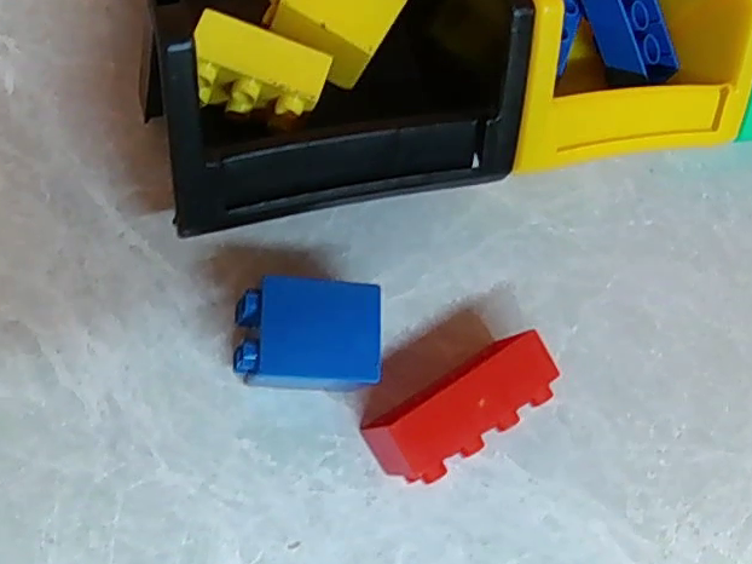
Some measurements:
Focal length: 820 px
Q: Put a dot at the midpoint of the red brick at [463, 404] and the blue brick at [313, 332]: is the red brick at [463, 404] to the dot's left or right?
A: Right
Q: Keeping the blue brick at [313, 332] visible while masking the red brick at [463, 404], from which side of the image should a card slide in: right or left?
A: Right
